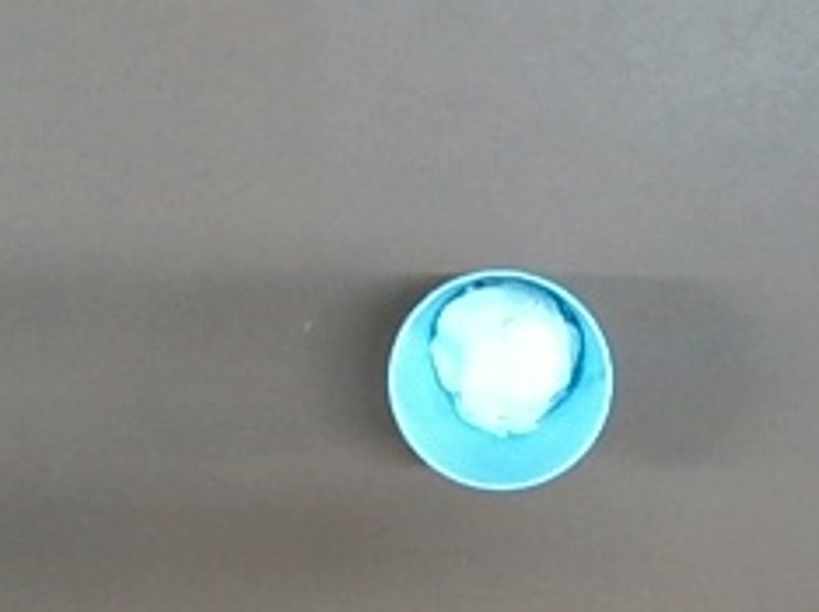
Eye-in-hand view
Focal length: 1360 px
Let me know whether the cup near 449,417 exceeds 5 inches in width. no
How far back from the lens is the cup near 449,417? Maybe 20.8 inches.
